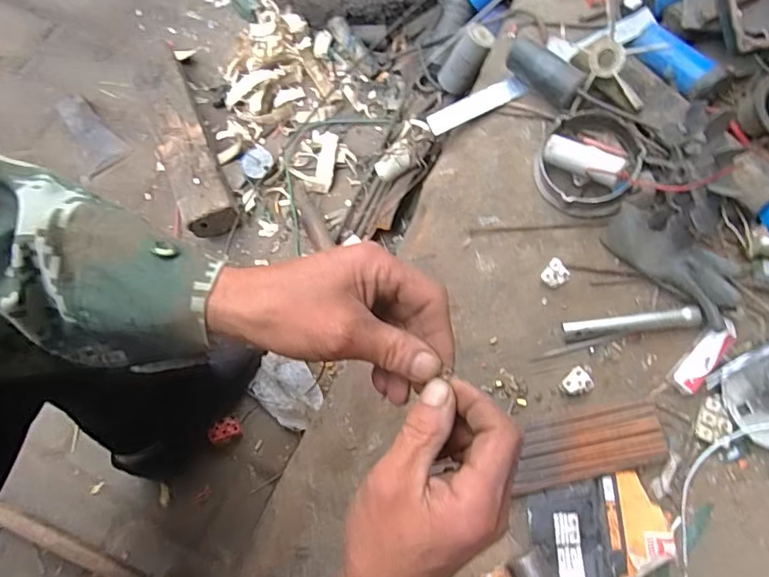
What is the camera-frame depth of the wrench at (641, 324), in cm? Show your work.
Edge pixels: (562, 332), (702, 315)
Actual size across the view ≈ 16.4 cm
Size in the image = sqrt((702 - 562)^2 + (332 - 315)^2) = 141 px
Focal length ≈ 510 px
Depth = focal length * actual size / size in the image = 510 * 16.4 / 141 = 59.3 cm
